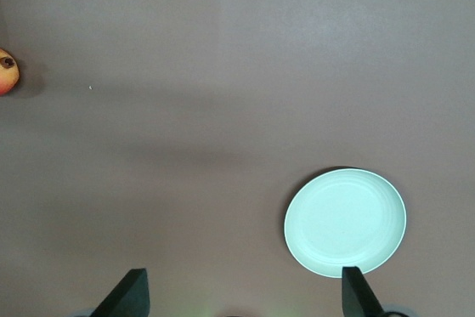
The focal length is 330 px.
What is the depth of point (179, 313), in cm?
68.0
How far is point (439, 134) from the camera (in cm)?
57.5
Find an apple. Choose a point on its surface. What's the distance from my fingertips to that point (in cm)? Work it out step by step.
Where the fingertips would meet: at (245, 273), depth ≈ 16.4 cm
Apple: at (5, 67), depth ≈ 48.2 cm
Ahead = object depth − fingertip depth = 48.2 − 16.4 = 31.8 cm
Right of the fingertips ≈ -37.6 cm
Down from the fingertips ≈ -18.7 cm
Distance = √(ahead² + right² + down²) = √(31.8² + (-37.6)² + (-18.7)²) = 52.7 cm
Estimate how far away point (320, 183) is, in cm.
59.0
